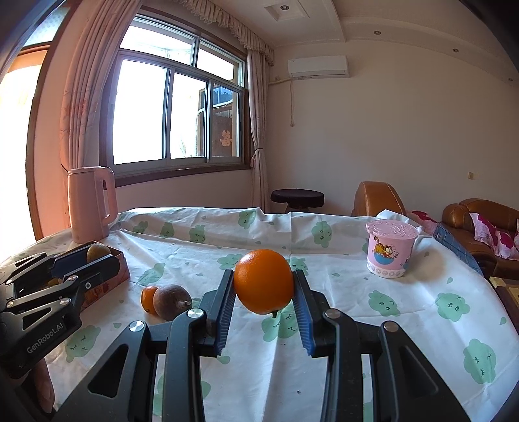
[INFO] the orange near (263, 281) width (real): 3.2 cm.
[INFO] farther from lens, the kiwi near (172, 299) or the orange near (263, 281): The kiwi.
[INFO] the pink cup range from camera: 27.2 cm.
